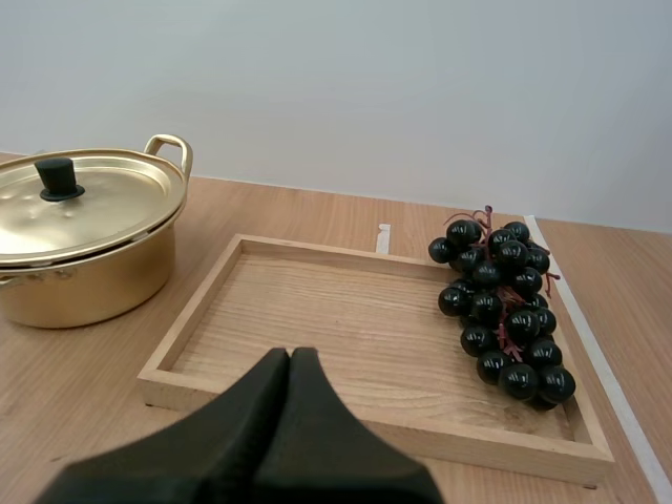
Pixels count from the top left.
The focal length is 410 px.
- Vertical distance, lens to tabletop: 22.0 cm
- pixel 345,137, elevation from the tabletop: 6.8 cm
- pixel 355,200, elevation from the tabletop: 0.0 cm
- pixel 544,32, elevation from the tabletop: 18.5 cm
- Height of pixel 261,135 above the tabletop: 6.1 cm
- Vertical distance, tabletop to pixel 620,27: 19.4 cm
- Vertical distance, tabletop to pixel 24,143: 1.7 cm
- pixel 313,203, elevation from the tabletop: 0.0 cm
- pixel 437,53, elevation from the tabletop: 16.0 cm
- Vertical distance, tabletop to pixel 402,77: 13.6 cm
